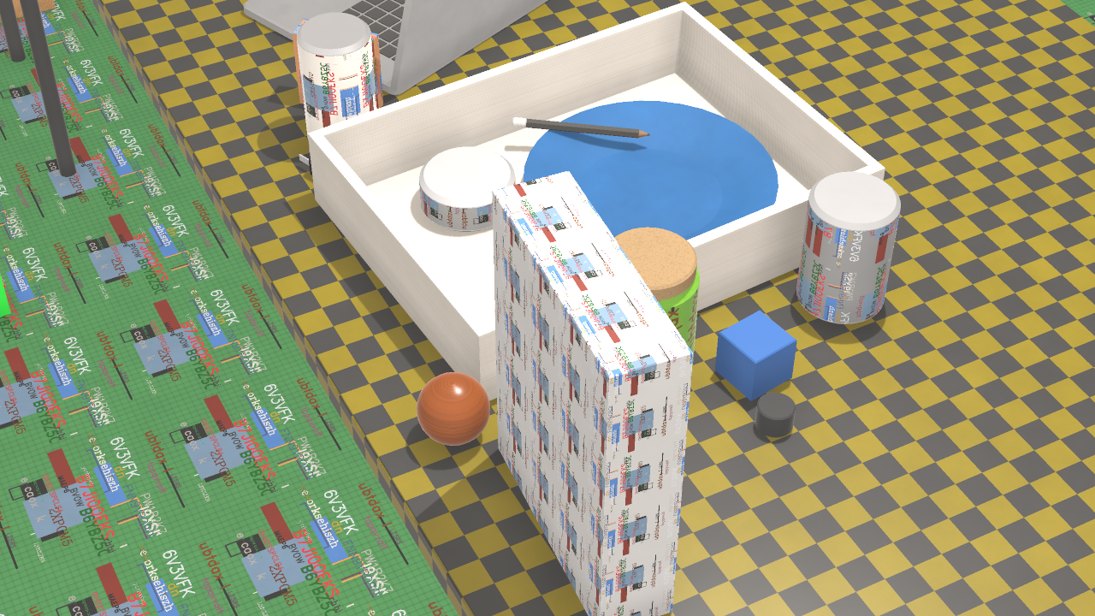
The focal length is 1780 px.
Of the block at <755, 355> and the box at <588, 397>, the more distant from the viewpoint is the block.
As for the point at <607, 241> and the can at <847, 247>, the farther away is the can at <847, 247>.
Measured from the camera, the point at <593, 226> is 1.18m away.
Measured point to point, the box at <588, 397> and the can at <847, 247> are 0.38m apart.
